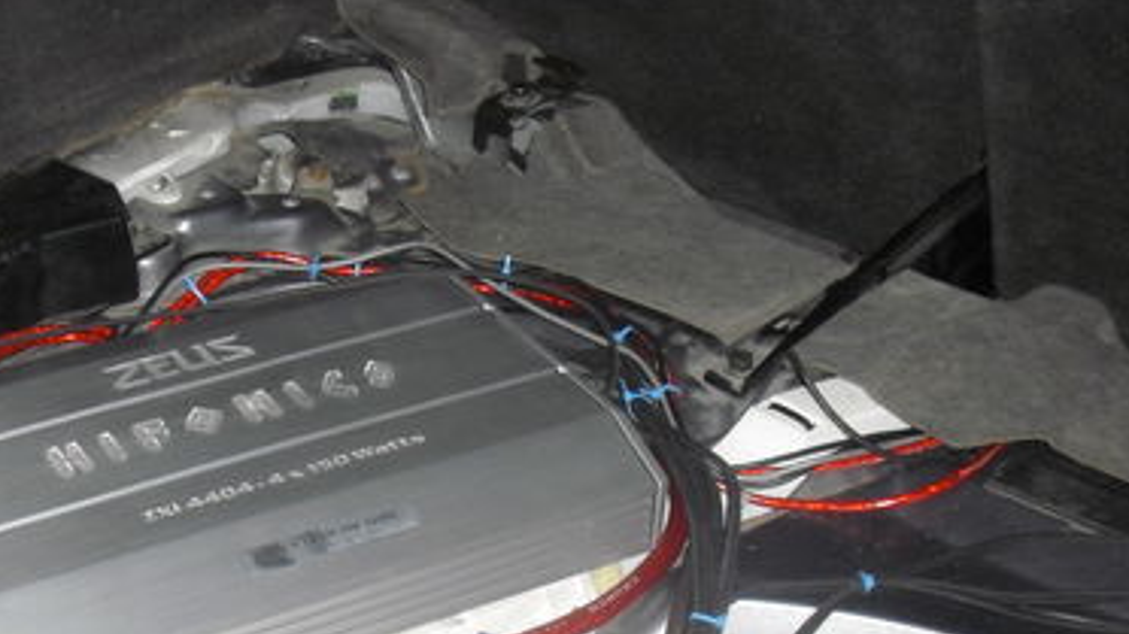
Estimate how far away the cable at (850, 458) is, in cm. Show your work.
Endpoints: (738, 475), (940, 441)
True span ≈ 11.2 cm
Span in pixels = √((940 - 738)² + (475 - 441)²) = 205 px
Focal length ≈ 2130 px
Depth = focal length · true span / span in pixels = 2130 · 11.2 / 205 = 116.4 cm
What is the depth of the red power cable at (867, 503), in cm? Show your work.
Endpoints: (746, 499), (989, 467)
True span ≈ 13.1 cm
Span in pixels = √((989 - 746)² + (499 - 467)²) = 245 px
Depth = focal length · true span / span in pixels = 2130 · 13.1 / 245 = 113.9 cm
